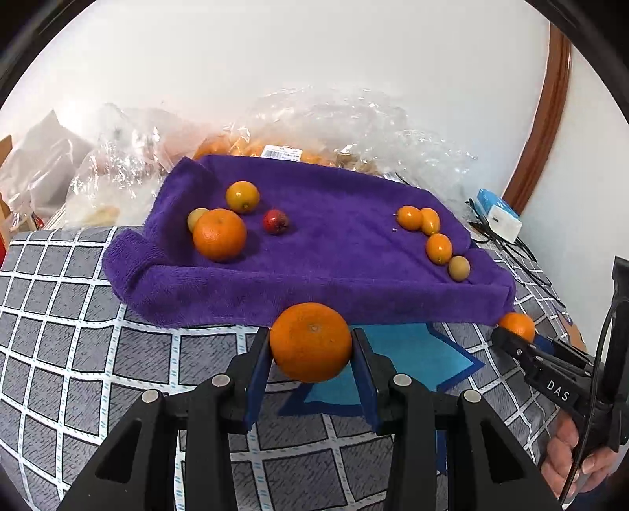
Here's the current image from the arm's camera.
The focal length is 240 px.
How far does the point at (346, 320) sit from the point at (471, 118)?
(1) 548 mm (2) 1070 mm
1
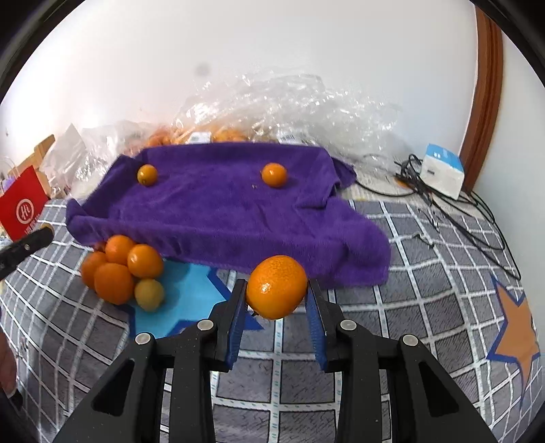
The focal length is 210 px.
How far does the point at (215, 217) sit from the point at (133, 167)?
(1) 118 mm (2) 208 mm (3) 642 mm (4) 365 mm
2
